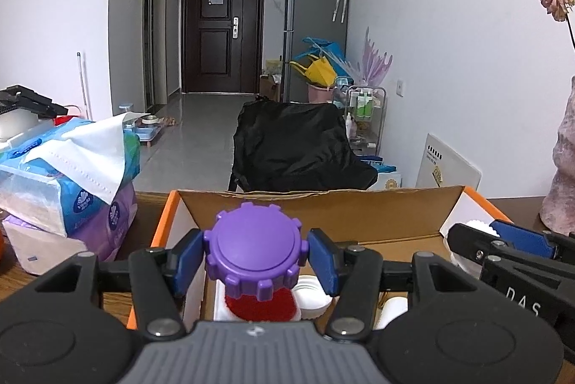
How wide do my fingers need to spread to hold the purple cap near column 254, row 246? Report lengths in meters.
Something like 0.05 m.
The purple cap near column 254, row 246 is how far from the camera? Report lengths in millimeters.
Around 138 mm.
